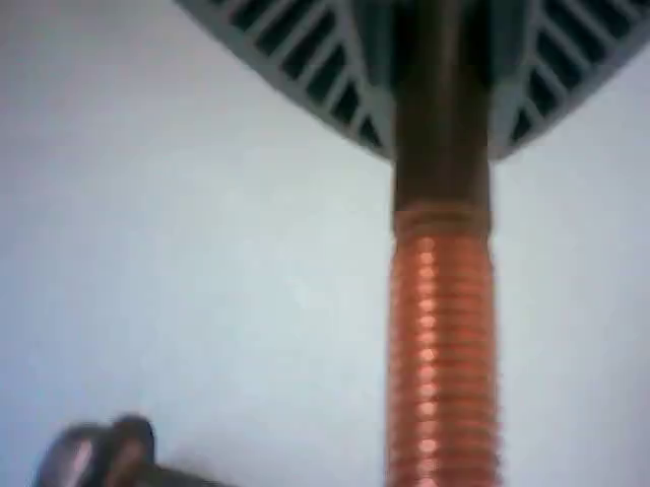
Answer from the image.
<question>Less than 4 inches from the camera: is that where the surface at (642, 119) is?
Options: Yes | No</question>
<answer>No</answer>
